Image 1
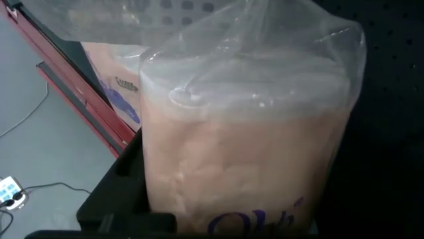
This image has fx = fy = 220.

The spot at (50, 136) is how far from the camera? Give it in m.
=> ~1.37 m
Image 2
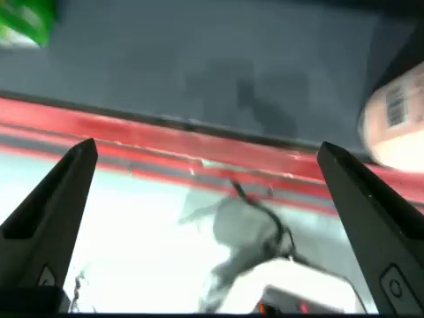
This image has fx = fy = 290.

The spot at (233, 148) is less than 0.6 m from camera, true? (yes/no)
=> yes
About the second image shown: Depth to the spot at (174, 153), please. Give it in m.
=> ~0.28 m
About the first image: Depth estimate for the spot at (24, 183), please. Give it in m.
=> ~1.26 m
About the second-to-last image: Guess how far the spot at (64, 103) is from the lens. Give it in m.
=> ~1.45 m
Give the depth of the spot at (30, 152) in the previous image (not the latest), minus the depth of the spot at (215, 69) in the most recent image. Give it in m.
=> 1.06 m
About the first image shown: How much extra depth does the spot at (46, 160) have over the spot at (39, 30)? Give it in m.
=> ~0.76 m
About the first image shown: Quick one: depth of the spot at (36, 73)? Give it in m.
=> ~1.54 m
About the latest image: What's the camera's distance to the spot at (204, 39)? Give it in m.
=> ~0.27 m
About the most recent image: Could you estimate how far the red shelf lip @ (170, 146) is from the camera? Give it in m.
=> ~0.27 m
